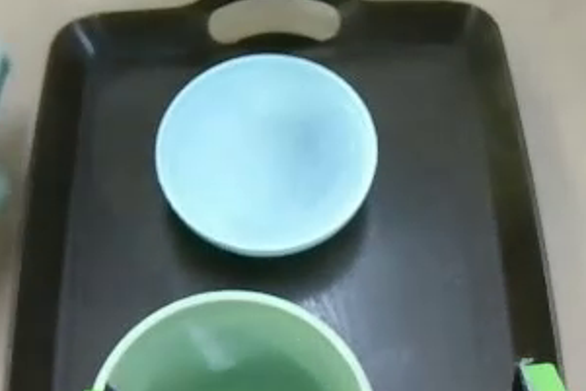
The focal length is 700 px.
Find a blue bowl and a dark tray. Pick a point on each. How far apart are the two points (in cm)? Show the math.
Blue bowl: pixel (265, 142), depth ≈ 37.1 cm
Dark tray: pixel (431, 283), depth ≈ 37.9 cm
Offset across the image ≈ 11.9 cm
Depth offset = 37.9 - 37.1 = 0.8 cm
Total distance = √(offset across the image² + depth offset²) = √(11.9² + 0.8²) = 11.9 cm
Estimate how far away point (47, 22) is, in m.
0.462
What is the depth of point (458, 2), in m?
0.435
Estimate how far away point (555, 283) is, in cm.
38.1
